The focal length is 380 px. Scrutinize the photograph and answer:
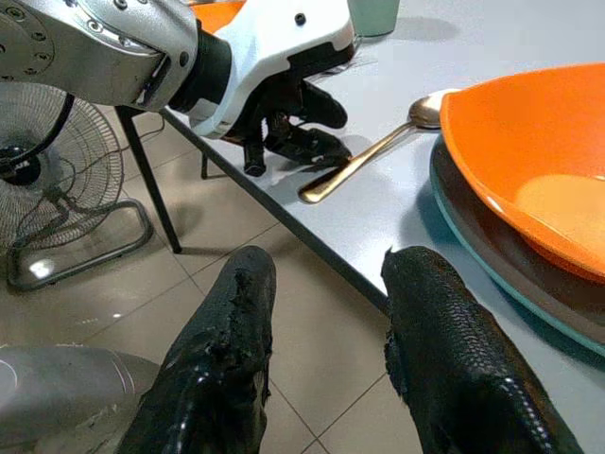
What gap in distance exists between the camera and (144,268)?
1107 millimetres

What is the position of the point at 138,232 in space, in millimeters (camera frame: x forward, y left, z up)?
(1219, 528, -26)

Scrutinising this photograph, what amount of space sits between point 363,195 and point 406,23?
1.074 feet

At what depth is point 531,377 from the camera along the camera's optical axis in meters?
0.057

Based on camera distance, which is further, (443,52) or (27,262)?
(27,262)

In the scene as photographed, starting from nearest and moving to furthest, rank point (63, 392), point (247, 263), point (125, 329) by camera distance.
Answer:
point (247, 263)
point (63, 392)
point (125, 329)

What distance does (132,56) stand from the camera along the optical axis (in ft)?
0.597

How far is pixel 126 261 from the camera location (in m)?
1.132

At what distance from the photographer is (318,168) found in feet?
0.953

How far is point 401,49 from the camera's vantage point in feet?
1.406

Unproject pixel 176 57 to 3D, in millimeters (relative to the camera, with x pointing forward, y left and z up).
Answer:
(193, 65, 85)

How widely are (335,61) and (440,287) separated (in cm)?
17.1

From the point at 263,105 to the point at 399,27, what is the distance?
33.3cm

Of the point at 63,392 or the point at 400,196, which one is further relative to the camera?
the point at 63,392

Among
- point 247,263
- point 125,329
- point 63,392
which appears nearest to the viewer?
point 247,263

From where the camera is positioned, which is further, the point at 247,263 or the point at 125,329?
the point at 125,329

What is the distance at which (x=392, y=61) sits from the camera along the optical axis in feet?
1.338

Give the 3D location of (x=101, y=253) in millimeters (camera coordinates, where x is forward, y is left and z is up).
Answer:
(1178, 626, -90)

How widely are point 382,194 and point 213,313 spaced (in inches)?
8.59

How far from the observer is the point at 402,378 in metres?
0.082

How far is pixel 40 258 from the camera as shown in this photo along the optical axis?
3.890 feet

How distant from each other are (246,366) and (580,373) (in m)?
0.180

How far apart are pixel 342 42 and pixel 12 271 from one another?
1.351 meters
